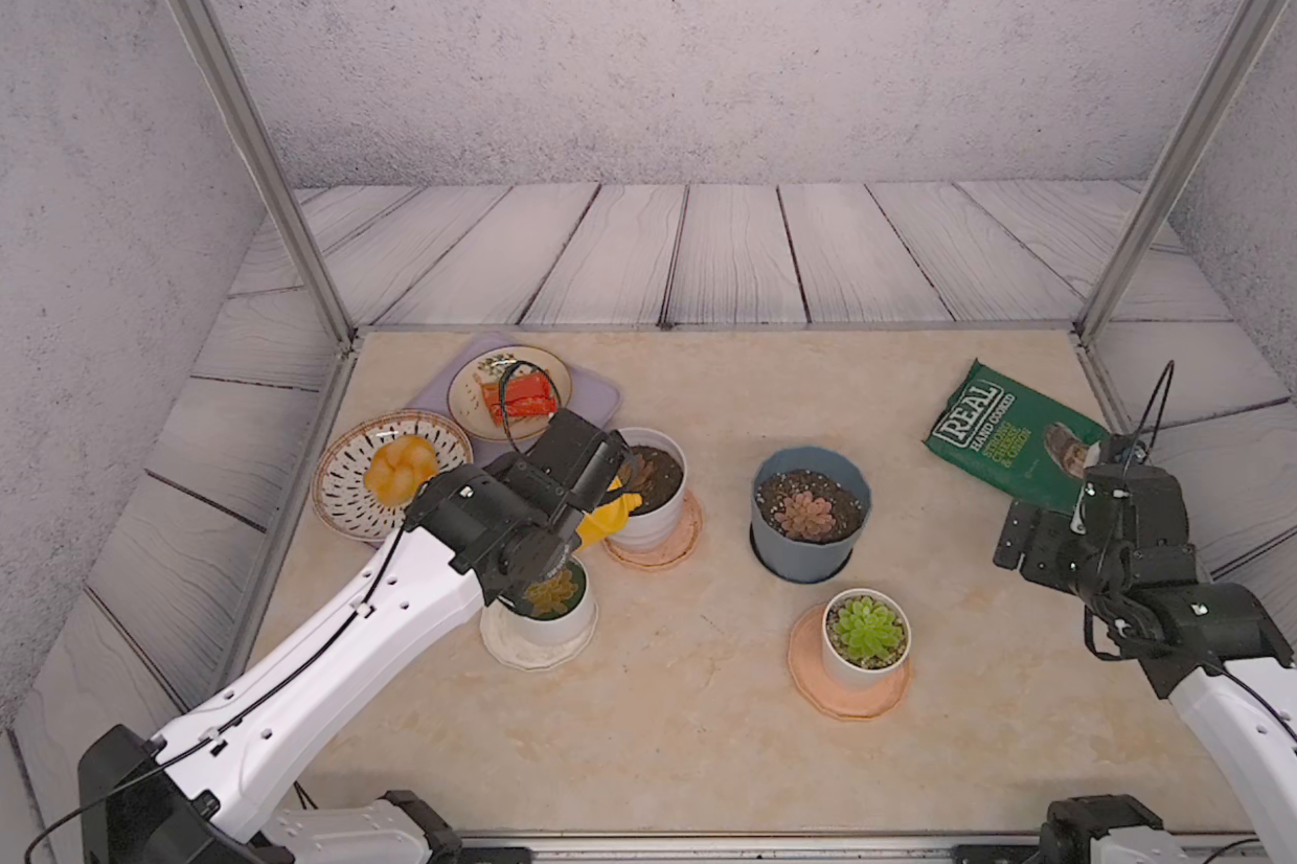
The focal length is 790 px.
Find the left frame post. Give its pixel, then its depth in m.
(222, 48), 0.916 m
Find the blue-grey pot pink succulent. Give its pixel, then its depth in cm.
(811, 509), 89.8 cm
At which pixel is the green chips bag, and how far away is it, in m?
(1032, 441), 1.054 m
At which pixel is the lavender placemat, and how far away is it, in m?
(594, 401), 1.147 m
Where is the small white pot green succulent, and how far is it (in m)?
(866, 632), 0.799 m
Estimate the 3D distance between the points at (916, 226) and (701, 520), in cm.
52.1
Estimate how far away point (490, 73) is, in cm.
96.3
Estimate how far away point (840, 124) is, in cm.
101.2
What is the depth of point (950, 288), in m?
1.22
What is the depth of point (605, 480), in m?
0.60
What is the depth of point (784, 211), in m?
1.11
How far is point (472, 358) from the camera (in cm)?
116.4
